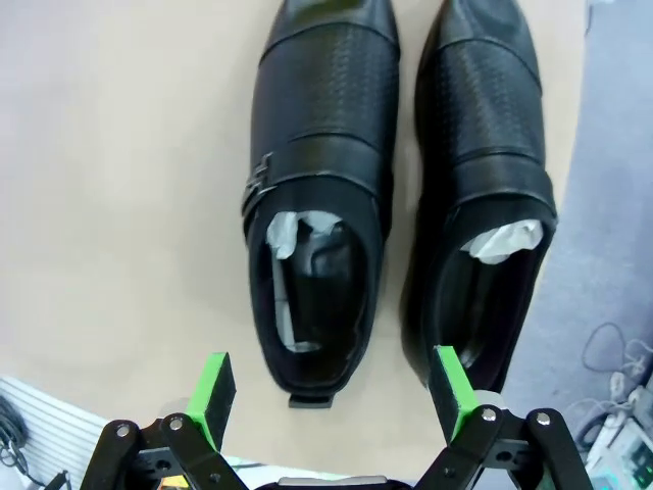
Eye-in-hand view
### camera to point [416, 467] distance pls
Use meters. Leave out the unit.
0.320

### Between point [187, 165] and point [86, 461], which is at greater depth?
point [86, 461]

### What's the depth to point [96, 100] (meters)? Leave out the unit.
0.233

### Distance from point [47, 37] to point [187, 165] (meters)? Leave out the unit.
0.195

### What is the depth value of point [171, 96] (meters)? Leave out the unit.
0.233

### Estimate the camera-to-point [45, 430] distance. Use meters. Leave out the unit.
0.537

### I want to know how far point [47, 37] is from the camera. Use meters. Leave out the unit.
0.215

